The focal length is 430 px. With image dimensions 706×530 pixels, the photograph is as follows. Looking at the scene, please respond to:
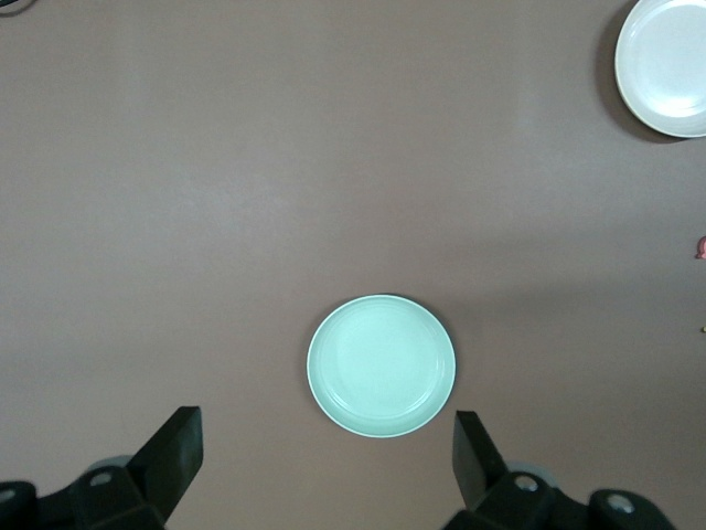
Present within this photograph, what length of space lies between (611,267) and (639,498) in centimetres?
56.7

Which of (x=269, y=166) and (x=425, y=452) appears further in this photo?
(x=425, y=452)

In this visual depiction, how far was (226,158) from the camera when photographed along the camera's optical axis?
573mm

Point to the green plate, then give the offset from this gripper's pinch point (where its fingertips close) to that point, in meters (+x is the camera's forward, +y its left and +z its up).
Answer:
(381, 366), offset (0.432, -0.045, -0.072)

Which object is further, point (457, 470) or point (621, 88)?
point (621, 88)

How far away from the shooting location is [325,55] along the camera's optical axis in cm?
55.8

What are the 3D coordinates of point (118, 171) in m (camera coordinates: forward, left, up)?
(0.577, 0.323, 0.133)

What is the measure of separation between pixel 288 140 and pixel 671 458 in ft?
2.306

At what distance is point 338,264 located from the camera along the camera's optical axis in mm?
587

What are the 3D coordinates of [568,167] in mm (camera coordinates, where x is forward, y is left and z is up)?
(570, -285, 137)

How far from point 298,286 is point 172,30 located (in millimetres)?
375

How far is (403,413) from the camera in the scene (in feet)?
1.967

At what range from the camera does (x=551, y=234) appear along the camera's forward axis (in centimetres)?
58.0

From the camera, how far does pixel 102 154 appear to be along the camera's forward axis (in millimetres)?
574

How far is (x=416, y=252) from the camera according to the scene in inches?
23.01

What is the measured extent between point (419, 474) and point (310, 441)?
166 mm

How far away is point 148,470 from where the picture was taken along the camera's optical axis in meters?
0.114

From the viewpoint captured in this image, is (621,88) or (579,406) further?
(579,406)
